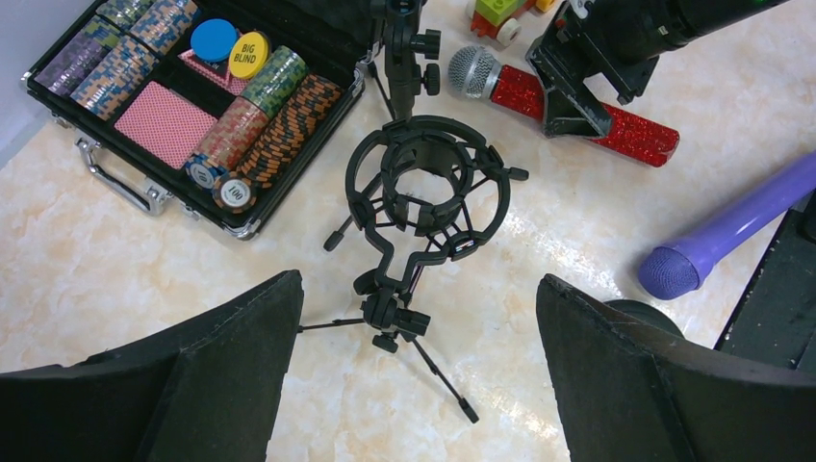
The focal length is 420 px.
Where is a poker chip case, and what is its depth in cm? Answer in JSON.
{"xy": [313, 28], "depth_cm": 42.3}
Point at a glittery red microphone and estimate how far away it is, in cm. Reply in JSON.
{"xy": [641, 140], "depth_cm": 39.9}
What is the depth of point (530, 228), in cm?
41.8
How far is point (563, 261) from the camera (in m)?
0.41
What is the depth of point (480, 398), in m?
0.38
